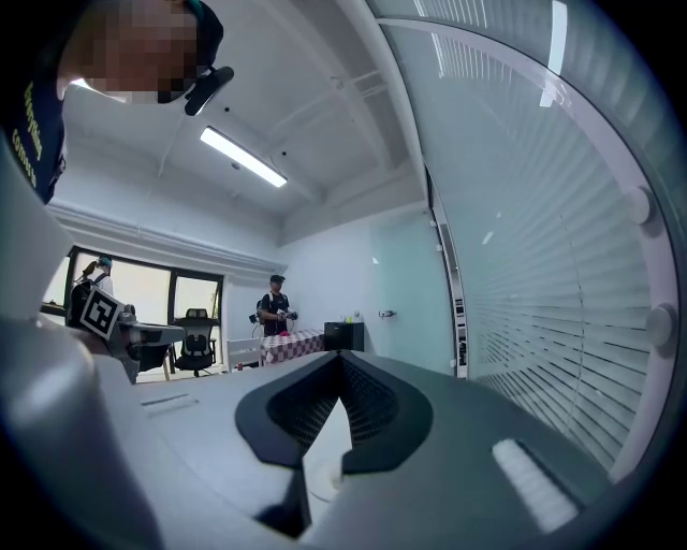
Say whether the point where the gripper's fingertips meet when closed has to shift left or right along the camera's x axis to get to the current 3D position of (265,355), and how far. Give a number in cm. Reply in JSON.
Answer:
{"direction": "left", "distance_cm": 78.6}

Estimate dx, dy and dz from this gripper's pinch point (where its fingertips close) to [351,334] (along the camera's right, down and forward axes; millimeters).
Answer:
(120, 722, 1808)

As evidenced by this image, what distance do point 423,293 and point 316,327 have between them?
1791mm

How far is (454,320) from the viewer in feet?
5.374

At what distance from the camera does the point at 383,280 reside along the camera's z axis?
7.155 ft

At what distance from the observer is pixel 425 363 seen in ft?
5.622

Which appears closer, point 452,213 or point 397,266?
point 452,213

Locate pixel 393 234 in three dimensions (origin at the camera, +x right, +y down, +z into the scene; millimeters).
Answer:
(725, -527, 2208)

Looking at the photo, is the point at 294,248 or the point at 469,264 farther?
the point at 294,248

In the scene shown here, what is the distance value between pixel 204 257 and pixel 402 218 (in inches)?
126.68

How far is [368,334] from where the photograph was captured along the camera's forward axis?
2175 mm

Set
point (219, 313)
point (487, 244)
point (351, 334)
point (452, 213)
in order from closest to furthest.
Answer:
point (487, 244), point (452, 213), point (351, 334), point (219, 313)

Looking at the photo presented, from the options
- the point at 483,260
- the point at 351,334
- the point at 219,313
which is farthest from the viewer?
the point at 219,313

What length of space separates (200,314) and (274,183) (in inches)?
92.17

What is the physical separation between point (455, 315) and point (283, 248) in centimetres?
337.6

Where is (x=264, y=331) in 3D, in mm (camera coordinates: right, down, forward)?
(-1183, 909, 2244)

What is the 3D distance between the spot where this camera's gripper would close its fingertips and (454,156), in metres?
0.837

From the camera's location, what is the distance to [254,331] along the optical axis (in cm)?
291.0

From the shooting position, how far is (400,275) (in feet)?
6.773

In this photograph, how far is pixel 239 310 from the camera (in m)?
2.724

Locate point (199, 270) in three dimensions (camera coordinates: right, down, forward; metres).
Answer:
(-2.449, -0.027, 2.235)

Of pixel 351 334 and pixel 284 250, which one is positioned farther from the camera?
pixel 284 250

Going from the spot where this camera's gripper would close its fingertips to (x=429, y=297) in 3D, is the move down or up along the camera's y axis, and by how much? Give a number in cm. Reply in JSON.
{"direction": "down", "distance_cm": 25.8}

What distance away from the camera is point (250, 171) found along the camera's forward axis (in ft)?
7.505

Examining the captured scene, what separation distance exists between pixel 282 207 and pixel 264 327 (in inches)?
102.19

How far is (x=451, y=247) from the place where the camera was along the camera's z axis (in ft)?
5.898

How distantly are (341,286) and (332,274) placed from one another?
0.278 m
